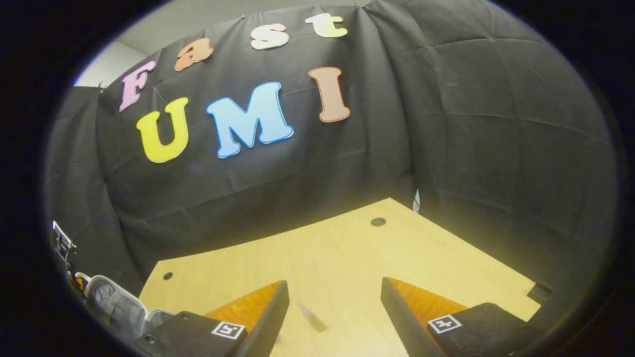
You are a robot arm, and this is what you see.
pixel (422, 280) camera distance = 32 cm
viewer distance to pixel (290, 185) = 85 cm
estimated 3D distance, pixel (376, 251) to pixel (290, 185) = 51 cm
measured depth of pixel (376, 251) = 47 cm
measured depth of pixel (181, 153) = 75 cm
pixel (411, 241) z distance from camera = 47 cm
closer: pixel (179, 192) or pixel (421, 214) = pixel (179, 192)
